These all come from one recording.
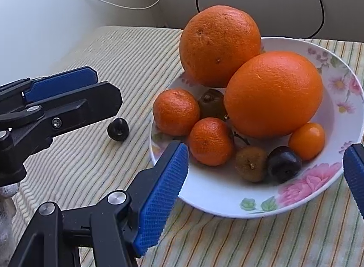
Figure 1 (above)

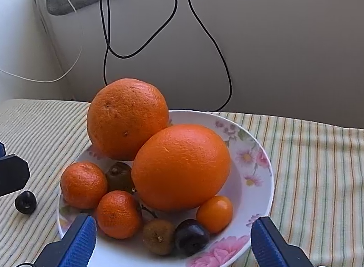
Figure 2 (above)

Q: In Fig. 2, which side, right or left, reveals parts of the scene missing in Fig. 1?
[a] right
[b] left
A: [a] right
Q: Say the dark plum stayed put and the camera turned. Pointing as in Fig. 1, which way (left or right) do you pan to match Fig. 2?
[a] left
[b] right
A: [b] right
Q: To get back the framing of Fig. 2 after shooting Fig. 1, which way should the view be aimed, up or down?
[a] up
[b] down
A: [a] up
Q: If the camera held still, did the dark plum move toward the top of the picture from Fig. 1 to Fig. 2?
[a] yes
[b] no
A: [b] no
